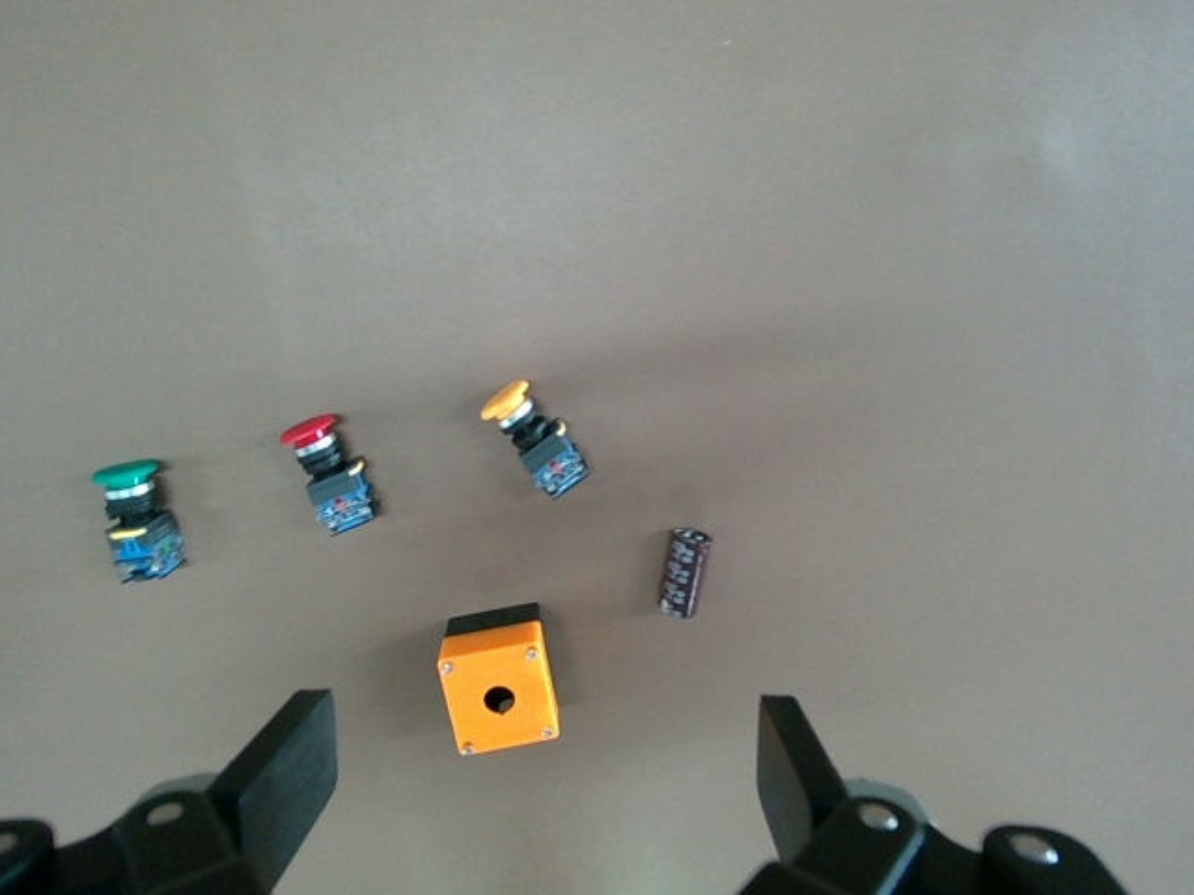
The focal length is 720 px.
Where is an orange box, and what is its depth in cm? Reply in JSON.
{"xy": [497, 675], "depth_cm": 49.8}
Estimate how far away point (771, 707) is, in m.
0.144
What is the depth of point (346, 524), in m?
0.499
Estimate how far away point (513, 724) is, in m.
0.508
